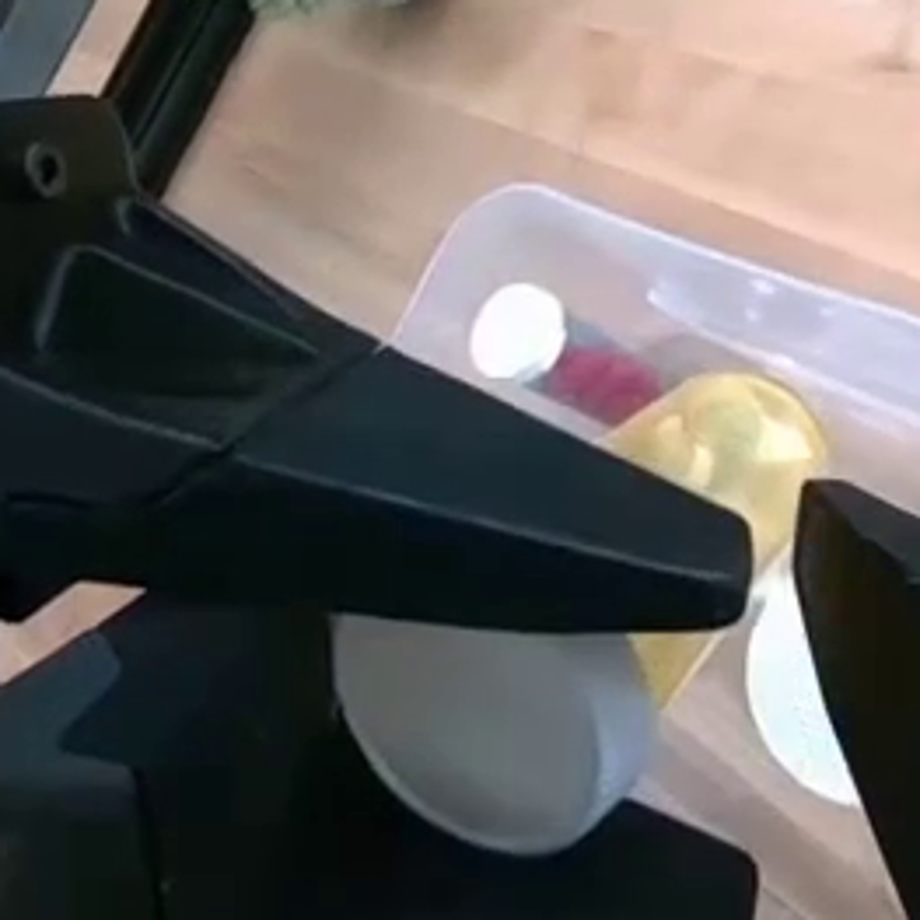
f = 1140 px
[request] is the white cap @ (501, 718) thinner than 5 cm across
Return a boolean.
[reply] True
